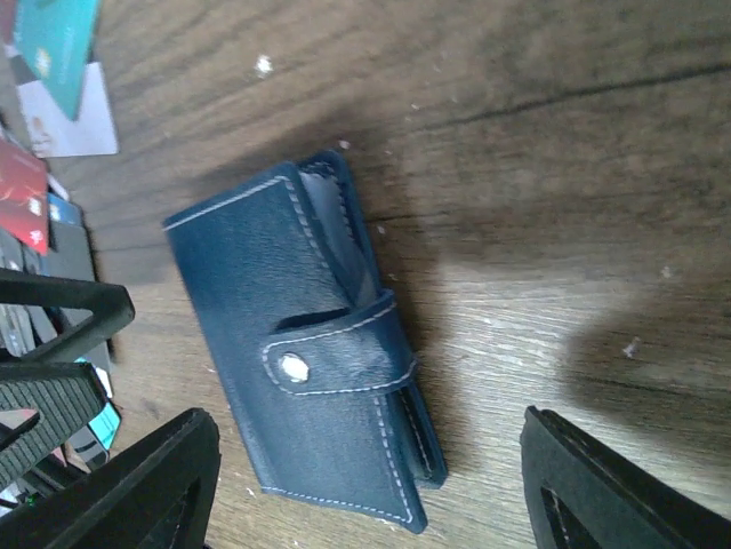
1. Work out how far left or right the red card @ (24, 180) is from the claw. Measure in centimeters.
left 19.3 centimeters
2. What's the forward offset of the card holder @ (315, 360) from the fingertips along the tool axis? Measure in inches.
1.0 inches
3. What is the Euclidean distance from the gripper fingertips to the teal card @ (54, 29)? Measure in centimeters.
21.0 centimeters
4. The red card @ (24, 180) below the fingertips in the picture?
no
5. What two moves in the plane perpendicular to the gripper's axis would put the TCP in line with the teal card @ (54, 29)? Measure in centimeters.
left 13.3 centimeters; up 8.6 centimeters
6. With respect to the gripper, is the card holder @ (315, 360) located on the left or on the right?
left
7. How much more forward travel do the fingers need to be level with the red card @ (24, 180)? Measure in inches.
6.7 inches
